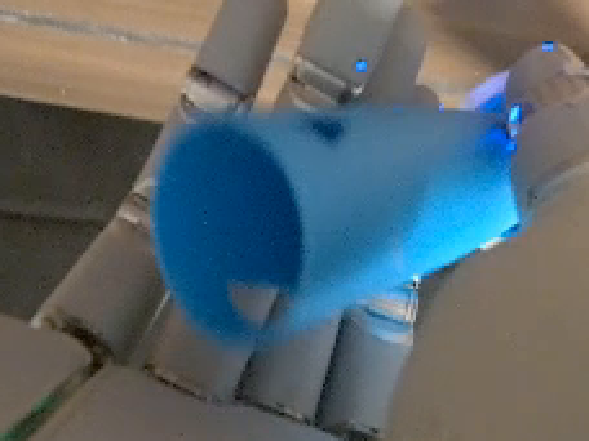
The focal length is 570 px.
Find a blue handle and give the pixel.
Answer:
(316, 217)

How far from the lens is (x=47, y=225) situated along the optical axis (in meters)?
0.515

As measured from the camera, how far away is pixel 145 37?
0.828 ft

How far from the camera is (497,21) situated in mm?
191

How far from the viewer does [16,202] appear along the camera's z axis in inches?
20.20

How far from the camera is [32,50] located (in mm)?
301

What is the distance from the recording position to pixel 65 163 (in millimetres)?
515

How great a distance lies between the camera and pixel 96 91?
37.9 cm

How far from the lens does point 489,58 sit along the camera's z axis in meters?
0.222
